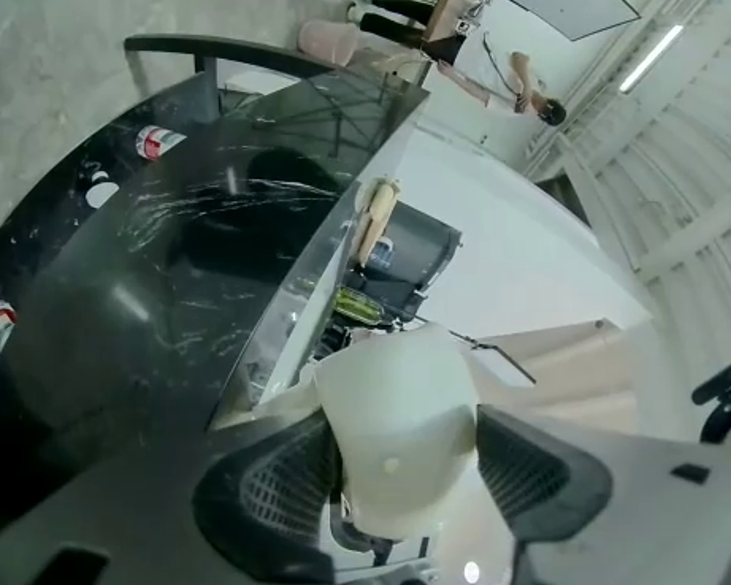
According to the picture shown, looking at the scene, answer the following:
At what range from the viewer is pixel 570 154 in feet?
7.342

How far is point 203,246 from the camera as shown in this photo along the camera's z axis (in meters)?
0.124

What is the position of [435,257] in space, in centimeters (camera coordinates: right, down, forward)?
(42.4, -21.6, 140.3)

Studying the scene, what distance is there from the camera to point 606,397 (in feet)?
10.048

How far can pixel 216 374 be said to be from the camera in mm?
98

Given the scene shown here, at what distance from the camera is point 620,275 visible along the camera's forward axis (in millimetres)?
928

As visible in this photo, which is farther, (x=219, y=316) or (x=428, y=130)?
(x=428, y=130)

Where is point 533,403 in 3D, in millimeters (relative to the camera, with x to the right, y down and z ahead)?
(4094, 2857, 4727)

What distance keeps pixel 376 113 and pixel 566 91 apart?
15.597 feet

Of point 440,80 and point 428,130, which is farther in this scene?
point 440,80

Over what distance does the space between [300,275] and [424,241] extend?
1.299 meters

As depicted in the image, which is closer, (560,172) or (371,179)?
(371,179)

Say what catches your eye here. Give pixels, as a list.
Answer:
- soap dish [394, 411]

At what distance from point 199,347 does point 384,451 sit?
3.79 inches

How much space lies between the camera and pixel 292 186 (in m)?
0.158

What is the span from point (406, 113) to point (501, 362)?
137.5cm

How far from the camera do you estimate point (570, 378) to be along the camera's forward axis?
4.076 metres

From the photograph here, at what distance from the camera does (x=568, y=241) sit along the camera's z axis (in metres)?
0.856
